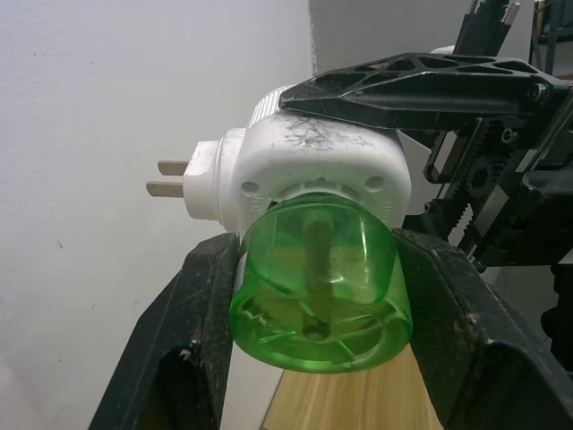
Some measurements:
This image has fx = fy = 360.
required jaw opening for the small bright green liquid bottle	0.037 m
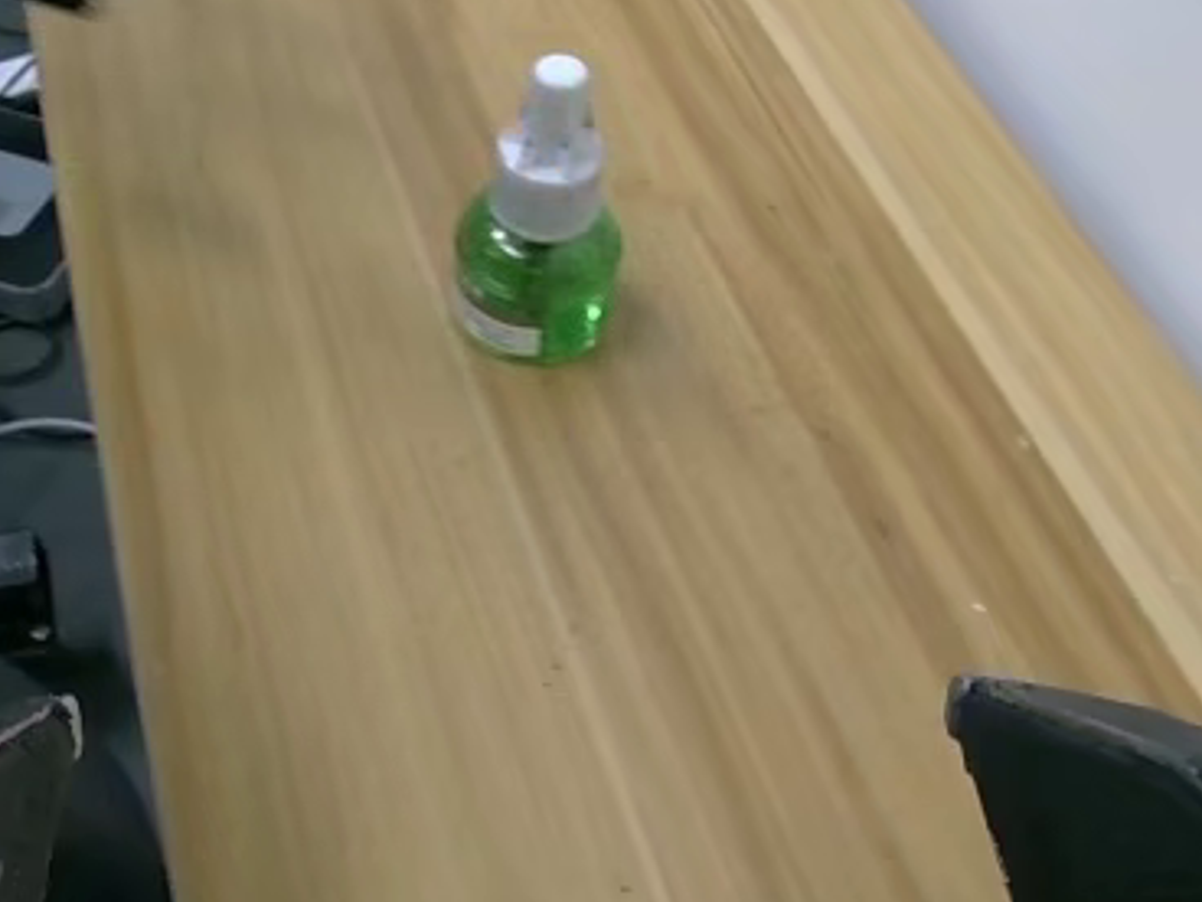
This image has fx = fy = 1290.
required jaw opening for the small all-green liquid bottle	0.034 m
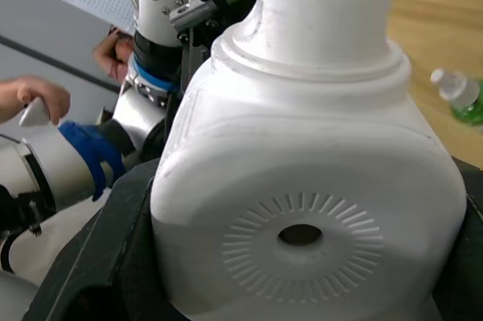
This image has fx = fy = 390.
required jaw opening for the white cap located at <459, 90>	0.026 m
